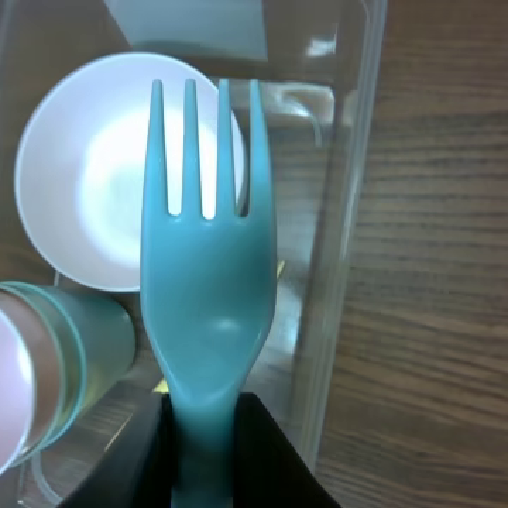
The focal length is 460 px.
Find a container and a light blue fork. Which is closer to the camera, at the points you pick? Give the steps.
Container: at (299, 44), depth ≈ 27.6 cm
Light blue fork: at (208, 258), depth ≈ 8.7 cm
Depths: 8.7 < 27.6
Answer: light blue fork
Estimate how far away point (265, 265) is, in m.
0.088
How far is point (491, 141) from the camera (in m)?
0.246
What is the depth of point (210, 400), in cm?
8.7
